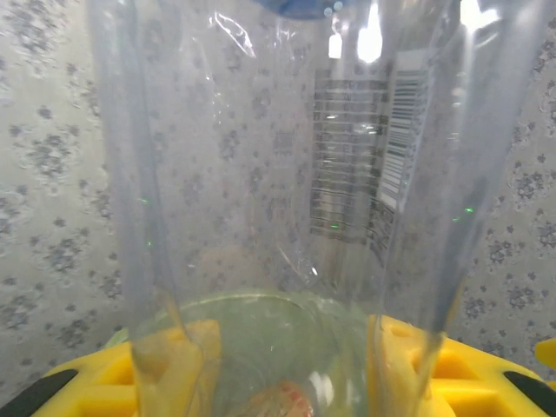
Depth of pixel [80, 299] from the viewer? Measure in inches. Digits only. Answer: 18.1
I'm checking: pixel [486, 341] further than 40 in from the camera? Return a boolean. Answer: false
From the camera, how far is pixel [507, 345]? Measure in inches. Digits only. Answer: 24.8
how far is it pixel [507, 345] to pixel [39, 339]
Measure in inches. Digits only. Answer: 30.3
Which object, pixel [11, 241] or pixel [23, 375], has more distance to the camera? Answer: pixel [23, 375]
Camera distance of pixel [39, 339]? Measure in inches. Digits only. Answer: 17.5
the depth at pixel [27, 332]? Measure in inches. Digits only. Answer: 16.9
